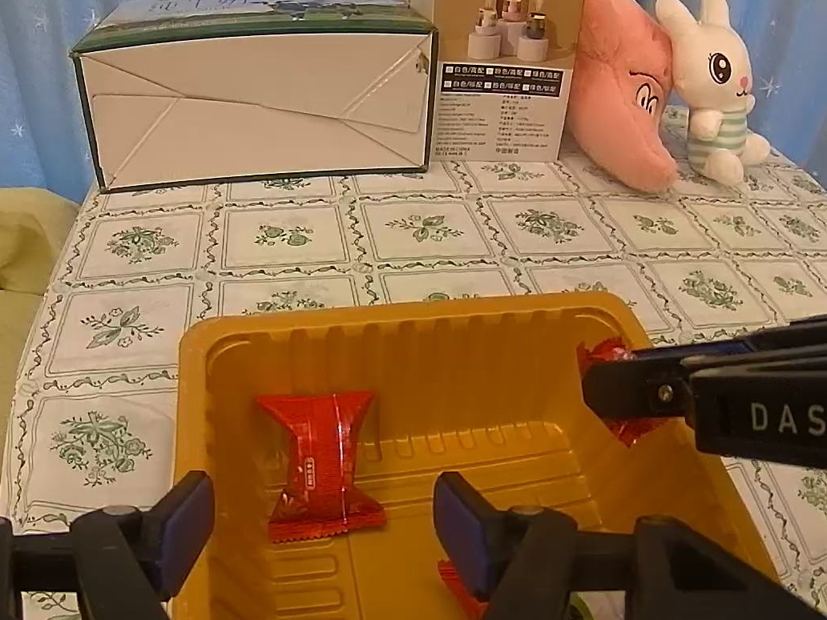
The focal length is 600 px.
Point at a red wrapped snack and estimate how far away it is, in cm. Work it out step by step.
Pixel: (322, 465)
Edge pixels: (316, 395), (328, 537)
Size in the image = √((328 - 316)² + (537 - 395)²) = 143 px
Physical size ≈ 6.3 cm
Distance = focal length · physical size / size in the image = 600 · 6.3 / 143 = 26.4 cm
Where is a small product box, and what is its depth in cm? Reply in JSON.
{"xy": [502, 57], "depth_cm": 43.8}
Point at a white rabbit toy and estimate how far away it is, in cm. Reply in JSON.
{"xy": [711, 89], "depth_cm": 43.9}
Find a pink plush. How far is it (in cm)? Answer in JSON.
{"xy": [623, 105], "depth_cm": 46.0}
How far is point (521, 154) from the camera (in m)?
0.50
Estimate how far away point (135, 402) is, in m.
0.30
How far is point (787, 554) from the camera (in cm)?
23.0
